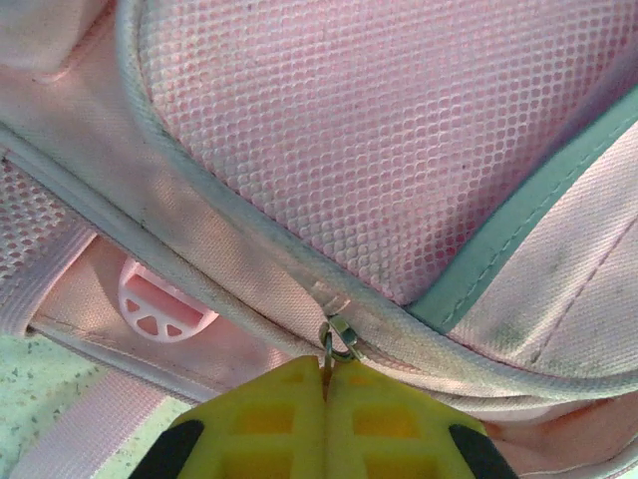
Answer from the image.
Estimate how far from the lens the spot at (377, 245) is. In cm, please. A rough figure will do. Write numbers in words. eight centimetres
distance from camera to the spot at (400, 291)? In cm, please. A rough figure will do. Write numbers in words. eight centimetres
Range to the spot at (56, 95)? In cm, please. A rough figure will do. Write numbers in words. nine centimetres
How far back from the lens is the spot at (308, 277)? In cm, please. A rough figure will do. Write numbers in words. eight centimetres
Looking at this photo, would you say the spot at (508, 363) is nearer to the camera than the spot at (74, 374)? yes
Tell me the distance from the camera to the spot at (289, 247). In cm, please. A rough figure will do. Write numbers in words. eight centimetres
Any idea how far the spot at (508, 363) is from the spot at (56, 95)? In cm, please. A rough figure will do. Write numbers in words. twelve centimetres
